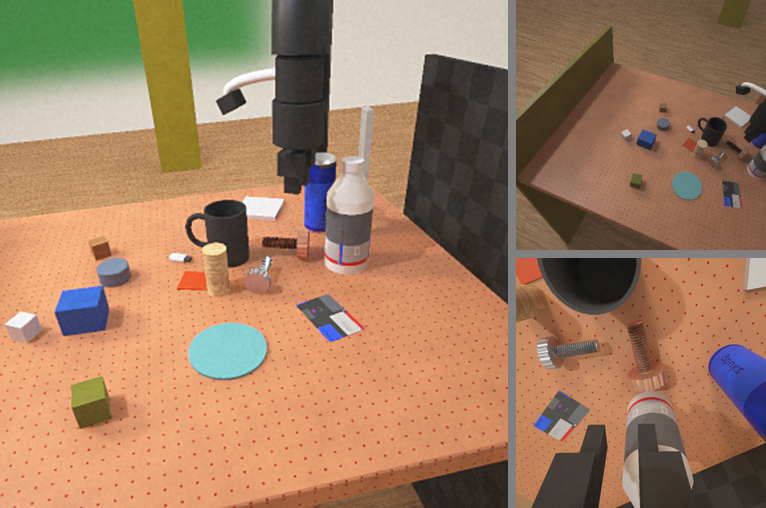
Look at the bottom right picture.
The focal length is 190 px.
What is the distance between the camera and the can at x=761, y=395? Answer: 15.0 cm
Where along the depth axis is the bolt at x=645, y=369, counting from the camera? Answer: 21.9 cm
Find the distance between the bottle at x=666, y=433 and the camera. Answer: 19.5 cm
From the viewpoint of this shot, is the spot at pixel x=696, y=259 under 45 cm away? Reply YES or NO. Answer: YES
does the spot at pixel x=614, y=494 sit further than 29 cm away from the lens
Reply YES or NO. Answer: YES
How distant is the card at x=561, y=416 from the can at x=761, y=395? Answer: 26.0 cm
